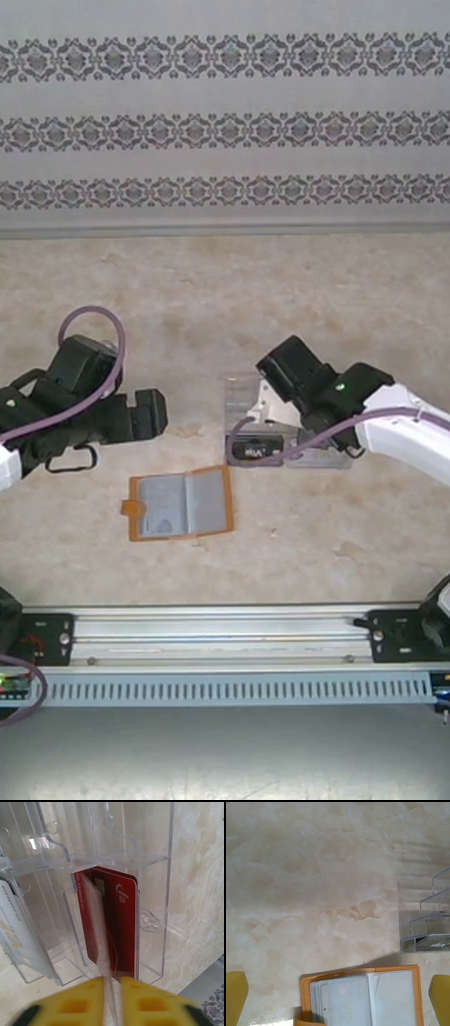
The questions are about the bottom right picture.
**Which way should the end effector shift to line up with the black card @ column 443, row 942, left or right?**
right

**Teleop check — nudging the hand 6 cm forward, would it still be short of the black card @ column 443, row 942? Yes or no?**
yes

